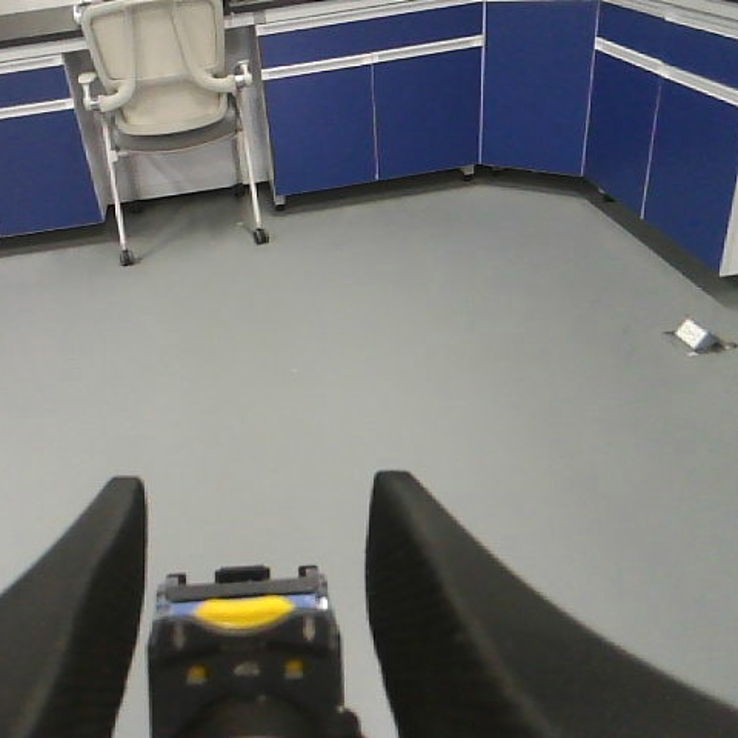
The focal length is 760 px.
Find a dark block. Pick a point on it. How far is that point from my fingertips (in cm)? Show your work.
Where the fingertips would meet: at (262, 524), depth ≈ 12.0 cm
Dark block: at (243, 638), depth ≈ 11.3 cm
Ahead = object depth - fingertip depth = 11.3 - 12.0 = -0.7 cm
Right of the fingertips ≈ -0.3 cm
Down from the fingertips ≈ 1.5 cm
Straight-line distance = √(ahead² + right² + down²) = √((-0.7)² + (-0.3)² + 1.5²) = 1.7 cm
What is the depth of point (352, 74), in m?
2.696
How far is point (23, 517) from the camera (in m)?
1.628
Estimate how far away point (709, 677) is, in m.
1.143
